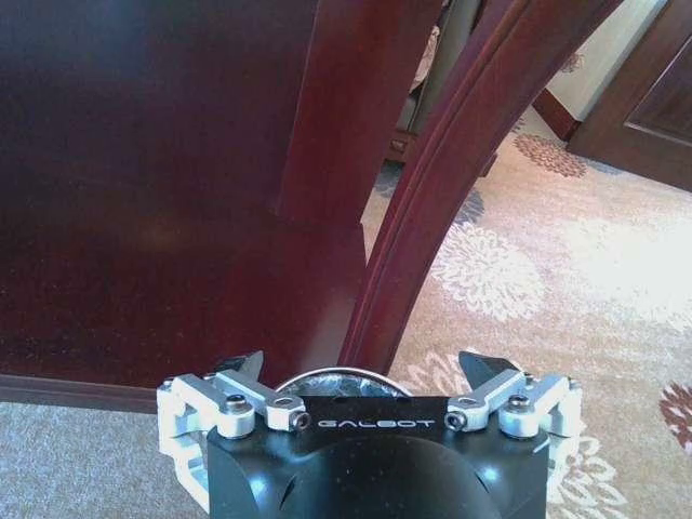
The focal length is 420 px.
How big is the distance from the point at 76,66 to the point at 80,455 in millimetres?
607

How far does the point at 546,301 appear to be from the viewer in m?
1.047

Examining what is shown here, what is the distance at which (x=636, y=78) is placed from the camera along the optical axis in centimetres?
154.2

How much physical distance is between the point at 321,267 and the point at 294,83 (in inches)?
13.22

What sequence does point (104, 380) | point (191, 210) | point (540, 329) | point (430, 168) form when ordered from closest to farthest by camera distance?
point (430, 168) → point (104, 380) → point (191, 210) → point (540, 329)

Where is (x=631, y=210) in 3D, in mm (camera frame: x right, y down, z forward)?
(1039, -185, 1507)

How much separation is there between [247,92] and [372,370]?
1.664 ft

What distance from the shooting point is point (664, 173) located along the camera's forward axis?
1722mm

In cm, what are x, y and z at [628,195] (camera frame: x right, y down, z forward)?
(108.0, -25.2, 158.5)

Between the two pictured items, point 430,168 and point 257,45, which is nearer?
point 430,168

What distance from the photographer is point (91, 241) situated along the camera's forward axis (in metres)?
0.740

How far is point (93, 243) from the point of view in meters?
0.738

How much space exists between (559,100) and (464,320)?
144.0 cm

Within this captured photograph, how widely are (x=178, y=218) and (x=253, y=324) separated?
10.83 inches

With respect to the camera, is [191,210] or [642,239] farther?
[642,239]

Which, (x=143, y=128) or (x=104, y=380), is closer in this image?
(x=104, y=380)

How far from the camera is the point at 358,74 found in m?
0.699

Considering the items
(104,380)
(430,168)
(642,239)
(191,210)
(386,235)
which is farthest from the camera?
(642,239)

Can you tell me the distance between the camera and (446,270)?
1.033m

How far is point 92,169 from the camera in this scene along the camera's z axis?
2.666ft

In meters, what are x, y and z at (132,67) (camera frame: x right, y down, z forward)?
(-0.348, -0.323, 0.698)

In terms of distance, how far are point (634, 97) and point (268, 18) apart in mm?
1548

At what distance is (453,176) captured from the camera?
1.417ft
